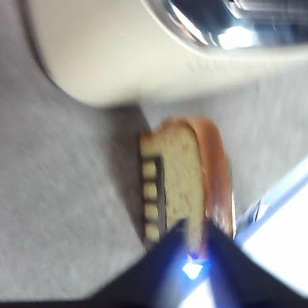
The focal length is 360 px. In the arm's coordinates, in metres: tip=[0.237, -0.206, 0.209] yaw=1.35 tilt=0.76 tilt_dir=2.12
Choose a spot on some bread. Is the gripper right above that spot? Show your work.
Bread: pixel (182, 172)
Where the gripper would land: (57, 219)
Error right in the picture ≈ 0.062 m
Error up in the picture ≈ 0.033 m
Picture right, in the arm's axes = (cos(yaw), sin(yaw)) = (cos(1.35), sin(1.35)) = (0.219, 0.976)
Picture up, in the arm's axes = (-sin(yaw), cos(yaw)) = (-0.976, 0.219)
Move = error right * picture right + error up * picture up = 0.062 * (0.219, 0.976) + 0.033 * (-0.976, 0.219) = (-0.019, 0.068) m
Target = tip + move = (0.237, -0.206) + (-0.019, 0.068) = (0.218, -0.138) m
Length of the move = sqrt((-0.019)^2 + 0.068^2) = 0.071 m
Lined up (within 0.02 m)? 0.071 >= 0.02, so no
